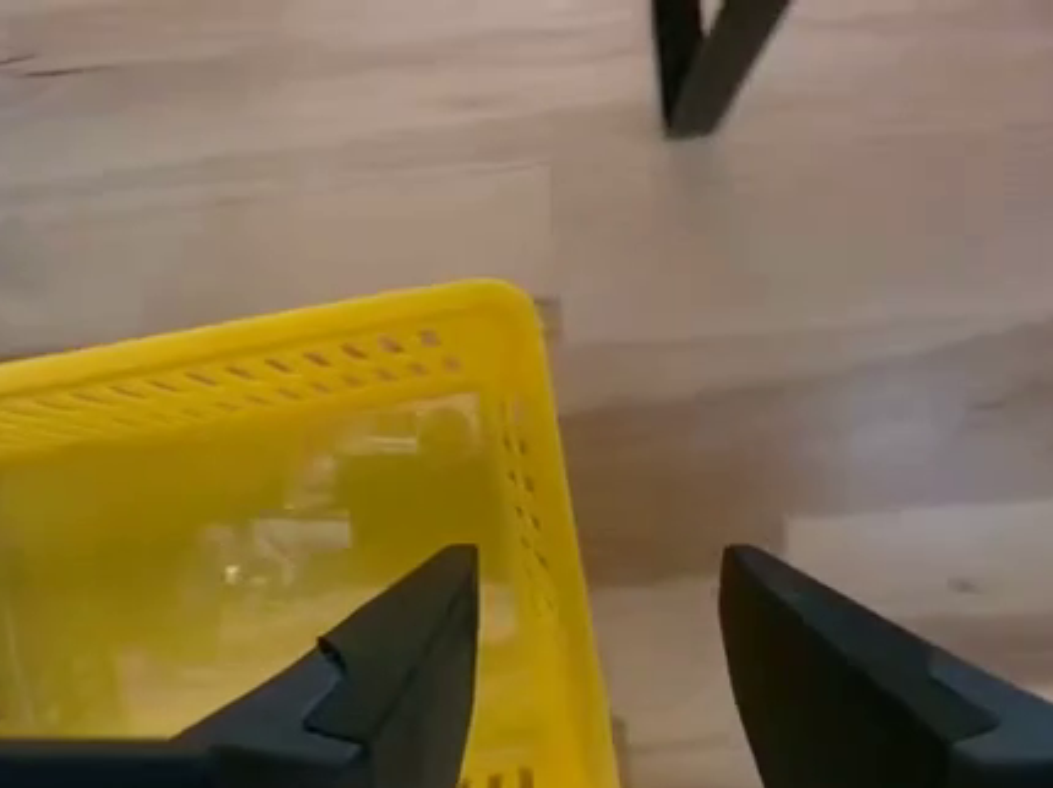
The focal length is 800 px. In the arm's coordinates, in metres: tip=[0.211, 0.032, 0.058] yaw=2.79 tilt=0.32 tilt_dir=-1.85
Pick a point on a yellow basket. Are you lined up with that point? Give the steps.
Yellow basket: pixel (143, 551)
Where the gripper would land: (589, 513)
Gap right in the image ≈ -0.109 m
Gap up in the image ≈ -0.008 m
Image right, in the arm's axes = (cos(yaw), sin(yaw)) = (cos(2.79), sin(2.79)) = (-0.939, 0.344)
Image up, in the arm's axes = (-sin(yaw), cos(yaw)) = (-0.344, -0.939)
Move = gap right * image right + gap up * image up = -0.109 * (-0.939, 0.344) + (-0.008) * (-0.344, -0.939) = (0.105, -0.030) m
Target = tip + move = (0.211, 0.032) + (0.105, -0.030) = (0.316, 0.002) m
Length of the move = sqrt(0.105^2 + (-0.030)^2) = 0.109 m
Lined up (within 0.02 m)? 0.109 >= 0.02, so no
